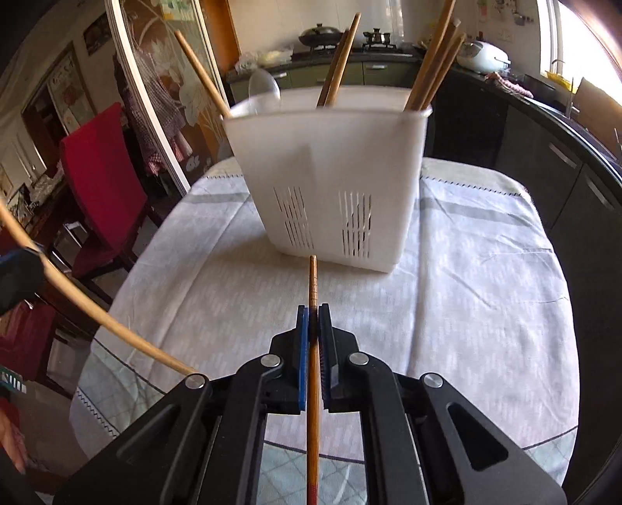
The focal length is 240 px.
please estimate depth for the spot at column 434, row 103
1082 millimetres
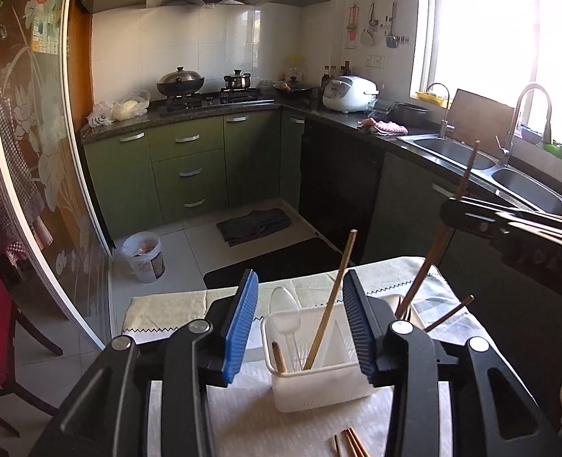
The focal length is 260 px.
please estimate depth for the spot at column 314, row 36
1719 millimetres
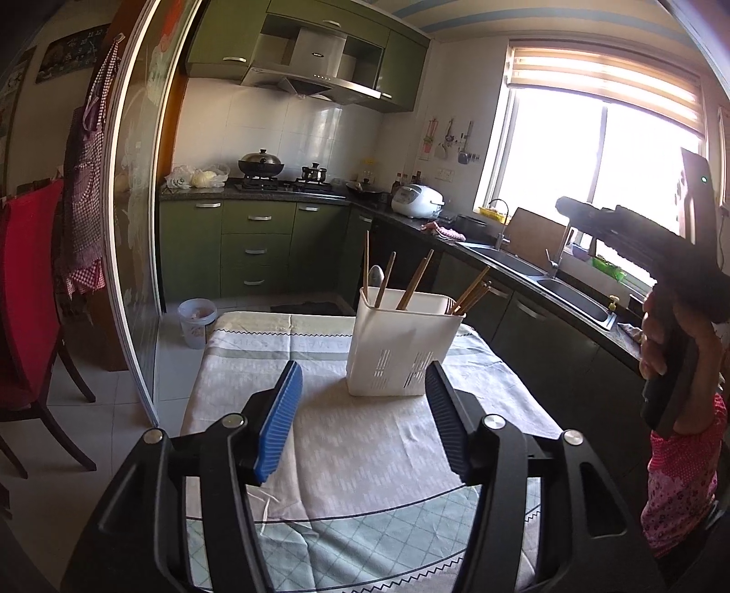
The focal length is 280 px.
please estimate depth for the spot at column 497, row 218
1527 millimetres
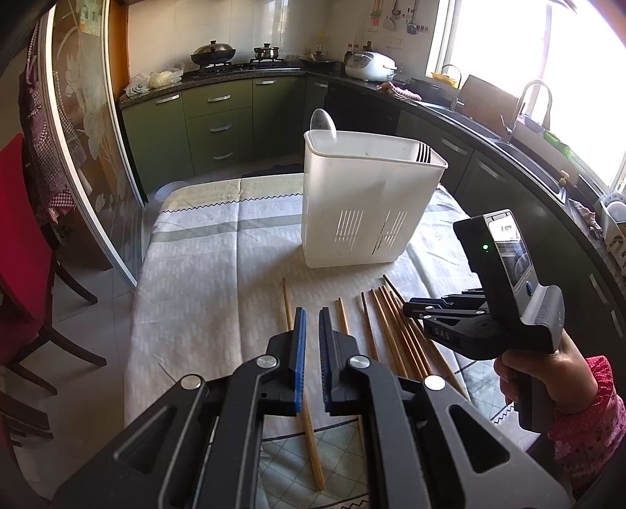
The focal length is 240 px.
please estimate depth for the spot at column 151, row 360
202 millimetres
